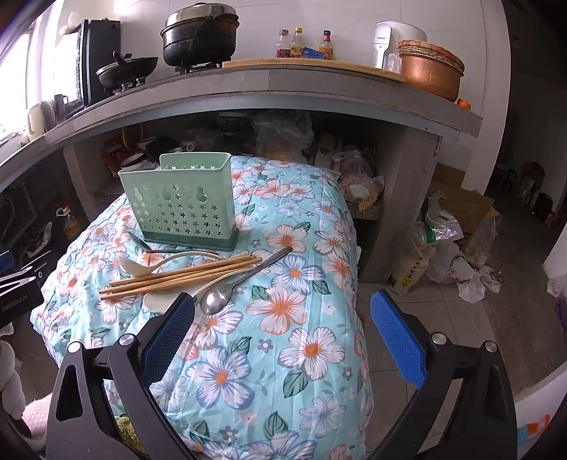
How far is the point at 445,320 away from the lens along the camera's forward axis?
71.2cm

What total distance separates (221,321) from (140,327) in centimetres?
11.3

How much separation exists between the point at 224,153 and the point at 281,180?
20.3 cm

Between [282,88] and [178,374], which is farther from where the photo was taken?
[282,88]

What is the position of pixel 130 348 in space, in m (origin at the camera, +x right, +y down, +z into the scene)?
(-0.056, 0.043, 0.058)

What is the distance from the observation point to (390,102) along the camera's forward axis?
16.08 inches

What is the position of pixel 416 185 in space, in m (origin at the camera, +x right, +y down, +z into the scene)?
(0.429, -0.154, 0.583)

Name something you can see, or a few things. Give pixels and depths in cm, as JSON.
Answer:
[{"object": "cream plastic spoon", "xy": [136, 267], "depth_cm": 26.3}, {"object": "floral cloth", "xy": [294, 339], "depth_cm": 23.0}, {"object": "concrete counter", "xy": [283, 92], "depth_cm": 43.4}, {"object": "metal spoon", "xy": [221, 299], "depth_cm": 27.0}, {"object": "dark utensil", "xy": [141, 242], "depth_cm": 32.8}, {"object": "mint-green perforated utensil holder", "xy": [180, 208], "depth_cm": 30.3}]

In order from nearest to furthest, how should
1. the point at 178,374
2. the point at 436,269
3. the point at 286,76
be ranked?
the point at 178,374
the point at 286,76
the point at 436,269

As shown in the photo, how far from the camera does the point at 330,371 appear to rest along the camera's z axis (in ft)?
0.652

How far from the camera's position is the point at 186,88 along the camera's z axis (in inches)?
17.11

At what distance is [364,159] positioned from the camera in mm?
759

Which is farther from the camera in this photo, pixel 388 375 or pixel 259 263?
pixel 388 375

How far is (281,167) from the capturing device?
1.732 feet

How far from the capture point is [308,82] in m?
0.412

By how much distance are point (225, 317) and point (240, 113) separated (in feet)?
2.883

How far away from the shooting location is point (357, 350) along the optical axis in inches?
9.04

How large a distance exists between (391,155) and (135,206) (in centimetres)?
70.7
